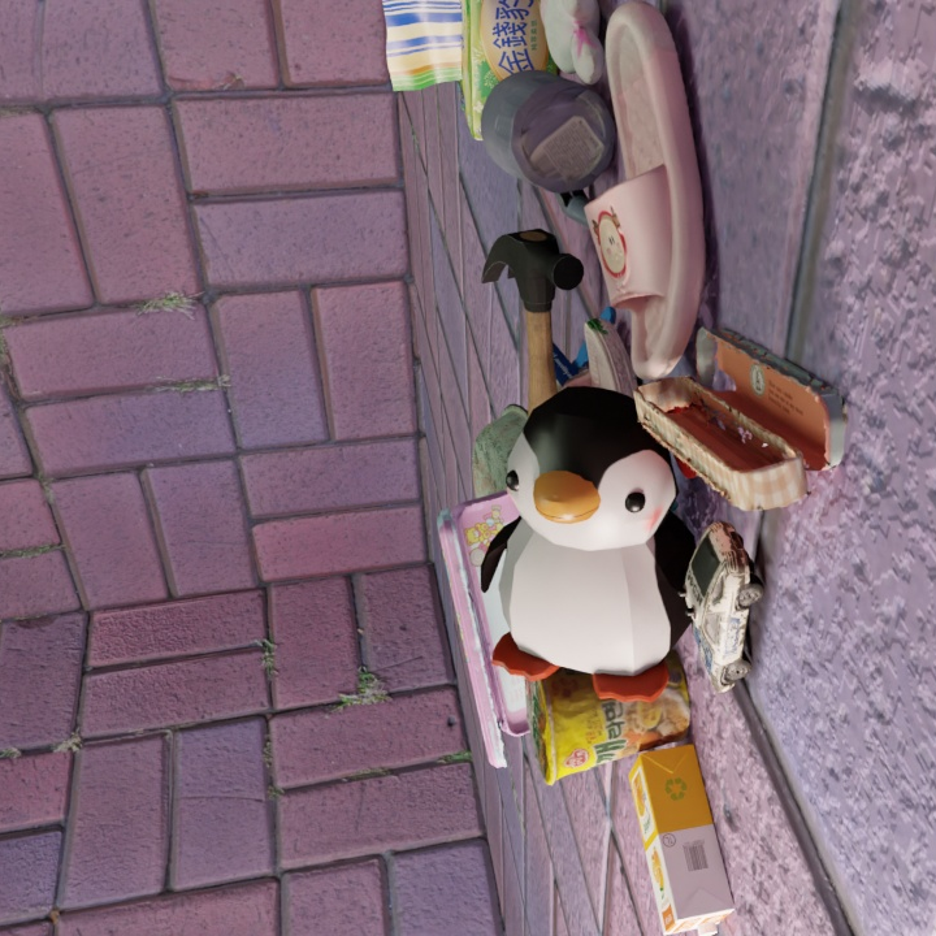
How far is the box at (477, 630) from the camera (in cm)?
101.3
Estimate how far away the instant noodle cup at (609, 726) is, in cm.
87.1
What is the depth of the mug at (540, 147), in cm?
90.2
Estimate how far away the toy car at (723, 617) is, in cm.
69.1
